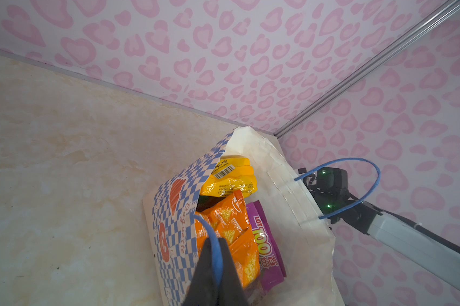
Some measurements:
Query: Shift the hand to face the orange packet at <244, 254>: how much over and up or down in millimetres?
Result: 48 mm right and 165 mm down in the end effector's frame.
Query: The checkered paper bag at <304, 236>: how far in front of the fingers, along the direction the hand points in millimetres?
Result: Approx. 146 mm.
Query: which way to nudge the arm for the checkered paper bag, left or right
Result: Confirmed: right.
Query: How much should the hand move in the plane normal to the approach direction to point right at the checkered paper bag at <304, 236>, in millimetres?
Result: In the tool frame, pointing the fingers straight at the checkered paper bag at <304, 236> calls for a shift of 156 mm right and 180 mm down.
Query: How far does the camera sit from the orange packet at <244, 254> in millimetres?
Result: 264 mm from the camera.
